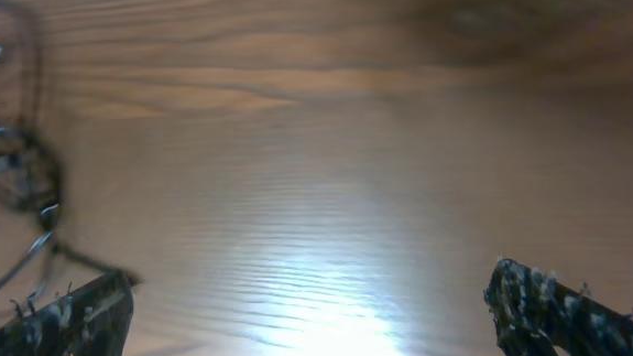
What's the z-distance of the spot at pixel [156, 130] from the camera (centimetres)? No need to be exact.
27 centimetres
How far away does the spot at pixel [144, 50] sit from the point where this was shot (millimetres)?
264 millimetres
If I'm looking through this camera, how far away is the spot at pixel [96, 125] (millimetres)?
279 millimetres
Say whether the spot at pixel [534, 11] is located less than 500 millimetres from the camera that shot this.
yes
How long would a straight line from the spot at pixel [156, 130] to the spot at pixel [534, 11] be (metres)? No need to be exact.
0.26 metres
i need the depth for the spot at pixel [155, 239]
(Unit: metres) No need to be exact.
0.28 metres
